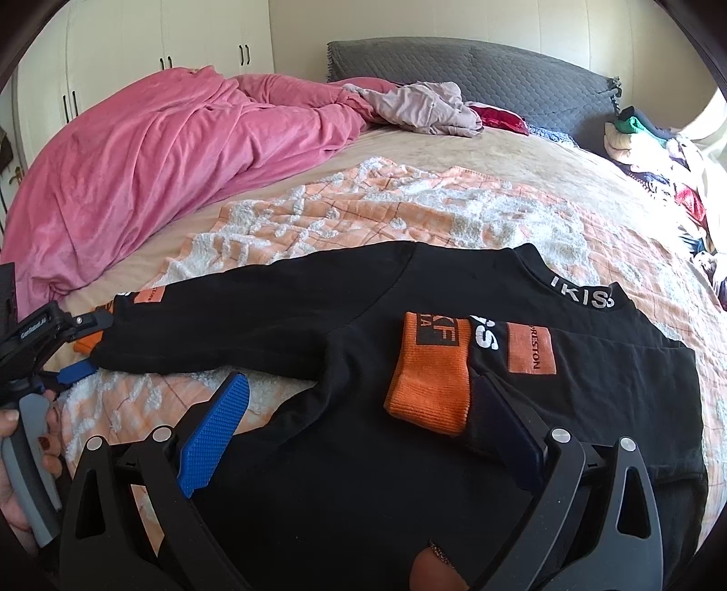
The black sweater near (363, 454) is at a depth of 13.7 cm.
The pale pink garment near (418, 108) is at a depth of 83.9 cm.
Of the spot at (433, 158) and the spot at (146, 170), the one sitting further away is the spot at (433, 158).
Between the spot at (539, 309) and the spot at (529, 380), the one that lies farther from the camera is the spot at (539, 309).
Looking at the spot at (294, 257) and the spot at (381, 454), the one further back is the spot at (294, 257).
The distance from the camera to the spot at (527, 343) is 18.8 cm.
